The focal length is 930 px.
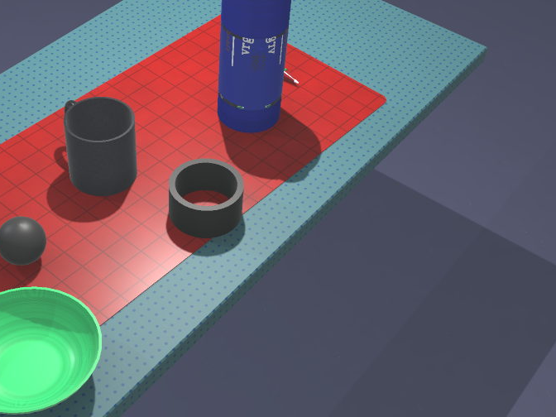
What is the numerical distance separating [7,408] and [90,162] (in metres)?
0.329

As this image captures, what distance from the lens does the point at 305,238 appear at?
1973 millimetres

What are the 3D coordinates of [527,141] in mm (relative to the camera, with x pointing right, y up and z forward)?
(598, 160, 2252)

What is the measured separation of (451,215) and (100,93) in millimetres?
991

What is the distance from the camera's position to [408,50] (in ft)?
4.737

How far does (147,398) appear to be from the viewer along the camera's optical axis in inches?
65.69

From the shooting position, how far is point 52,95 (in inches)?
51.33

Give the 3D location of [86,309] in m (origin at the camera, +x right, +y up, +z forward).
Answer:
(-0.205, -0.108, 0.993)

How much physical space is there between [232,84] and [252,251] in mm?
240

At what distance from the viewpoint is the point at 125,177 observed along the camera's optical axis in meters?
1.167

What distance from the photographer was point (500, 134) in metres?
2.264

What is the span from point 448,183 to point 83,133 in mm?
1133

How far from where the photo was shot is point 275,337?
1.786 meters

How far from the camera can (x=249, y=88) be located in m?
1.222

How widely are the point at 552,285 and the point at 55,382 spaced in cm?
125.1

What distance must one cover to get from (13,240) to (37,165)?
0.606 ft

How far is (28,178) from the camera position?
1183mm

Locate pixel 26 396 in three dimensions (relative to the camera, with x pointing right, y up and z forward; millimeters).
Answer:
(-259, -194, 954)
